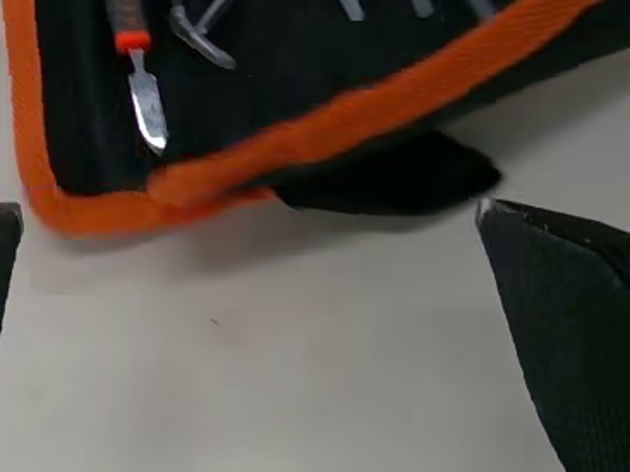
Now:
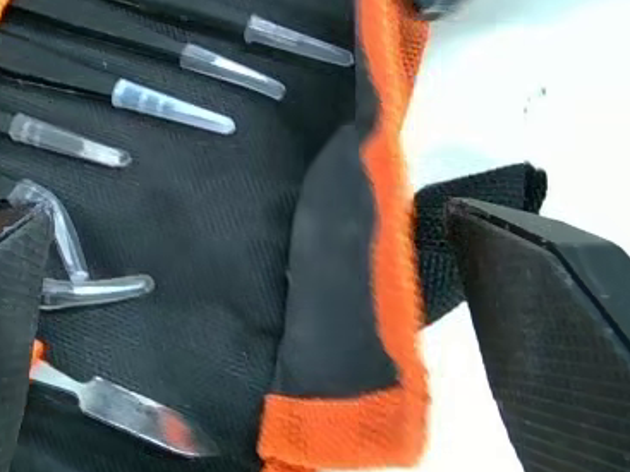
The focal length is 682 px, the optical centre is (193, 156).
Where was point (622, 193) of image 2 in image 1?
out of view
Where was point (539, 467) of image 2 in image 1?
on the gripper
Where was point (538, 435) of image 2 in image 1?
on the gripper
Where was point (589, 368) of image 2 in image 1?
on the gripper
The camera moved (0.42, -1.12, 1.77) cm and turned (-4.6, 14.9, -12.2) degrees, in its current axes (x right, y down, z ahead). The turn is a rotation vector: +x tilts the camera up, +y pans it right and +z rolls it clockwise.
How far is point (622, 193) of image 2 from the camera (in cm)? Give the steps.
Match in image 1: out of view, so can't triangulate
Estimated depth: about 13.5 cm
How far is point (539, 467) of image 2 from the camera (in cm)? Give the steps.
Match in image 1: it moves with the camera, so can't triangulate
Estimated depth: about 7.8 cm
